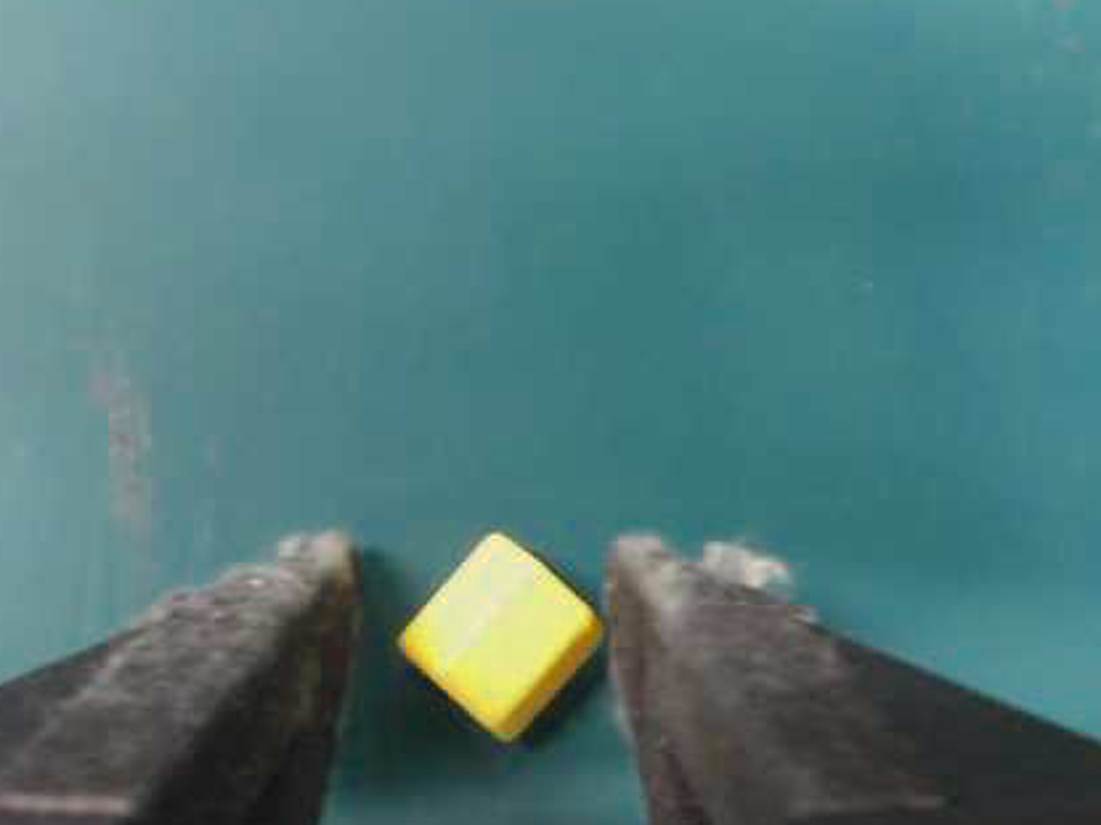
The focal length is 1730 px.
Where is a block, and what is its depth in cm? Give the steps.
Position in the image: (500, 630)
Endpoints: (449, 704), (563, 575)
Span in the image = sqrt((563 - 449)^2 + (704 - 575)^2) = 172 px
Actual span: about 1.4 cm
Distance = focal length * actual span / span in the image = 1730 * 1.4 / 172 = 14.1 cm
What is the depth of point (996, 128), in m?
0.16
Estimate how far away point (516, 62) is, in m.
0.15
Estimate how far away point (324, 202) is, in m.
0.15
